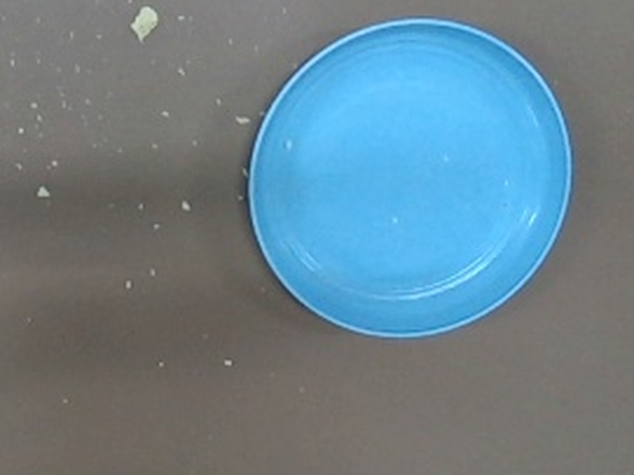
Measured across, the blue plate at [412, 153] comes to 19.8 centimeters.
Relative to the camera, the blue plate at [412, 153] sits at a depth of 57.0 centimeters.
